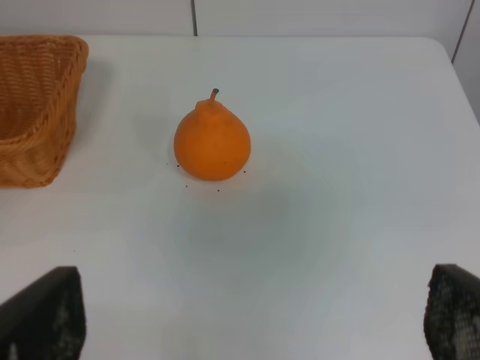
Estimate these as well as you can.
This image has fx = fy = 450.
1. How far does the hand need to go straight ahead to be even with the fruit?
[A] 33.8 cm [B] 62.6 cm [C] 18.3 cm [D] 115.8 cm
[A] 33.8 cm
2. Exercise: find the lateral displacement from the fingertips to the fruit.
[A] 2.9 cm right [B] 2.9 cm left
[B] 2.9 cm left
